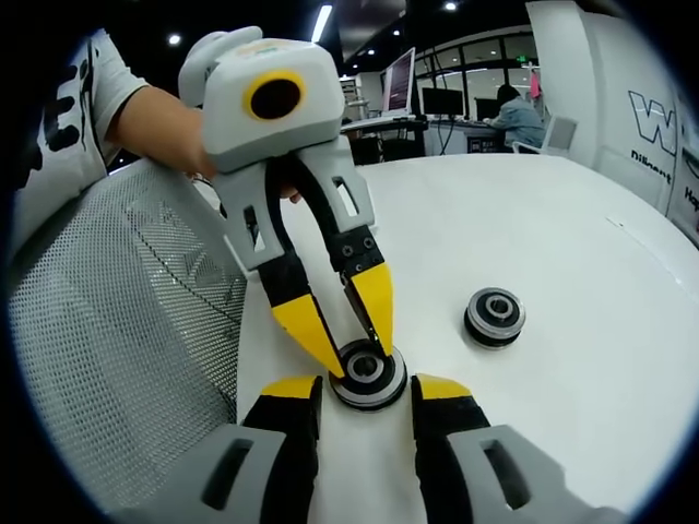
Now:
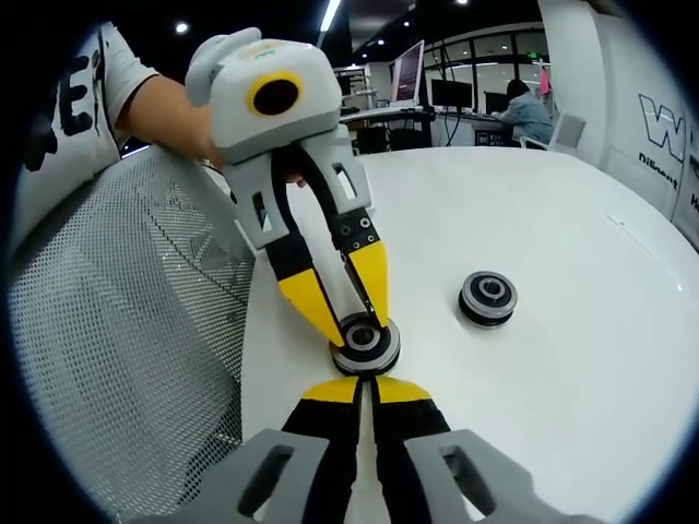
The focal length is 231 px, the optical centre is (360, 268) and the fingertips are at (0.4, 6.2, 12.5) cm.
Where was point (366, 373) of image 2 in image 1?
[369, 406]
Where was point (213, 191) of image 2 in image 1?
[203, 207]
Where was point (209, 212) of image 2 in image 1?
[199, 229]
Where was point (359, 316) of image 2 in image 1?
[361, 343]
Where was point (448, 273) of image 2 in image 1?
[451, 290]
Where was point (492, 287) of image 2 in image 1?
[499, 306]
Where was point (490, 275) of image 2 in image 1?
[497, 292]
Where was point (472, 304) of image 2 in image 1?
[478, 324]
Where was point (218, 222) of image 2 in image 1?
[209, 239]
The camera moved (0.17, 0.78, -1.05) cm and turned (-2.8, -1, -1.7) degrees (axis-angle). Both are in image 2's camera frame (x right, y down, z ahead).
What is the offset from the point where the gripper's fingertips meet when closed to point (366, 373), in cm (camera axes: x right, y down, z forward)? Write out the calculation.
Match in image 1: (369, 406)
Lens distortion: too large to triangulate
Depth ≈ 11.8 cm
Right of the camera ≈ 0.3 cm
Down from the camera ≈ 5.8 cm
From the fingertips = (right, down, depth) - fingertips = (0.3, 5.8, 11.8) - (0.4, 6.2, 12.5) = (-0.1, -0.4, -0.7) cm
Between the fingers? yes
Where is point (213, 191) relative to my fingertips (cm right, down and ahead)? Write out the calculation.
Match in image 1: (203, 207)
Lens distortion: too large to triangulate
Depth ≈ 23.3 cm
Right of the camera ≈ -18.2 cm
Down from the camera ≈ -9.5 cm
From the fingertips = (right, down, depth) - fingertips = (-18.2, -9.5, 23.3) - (0.4, 6.2, 12.5) = (-18.6, -15.7, 10.8) cm
Between the fingers? no
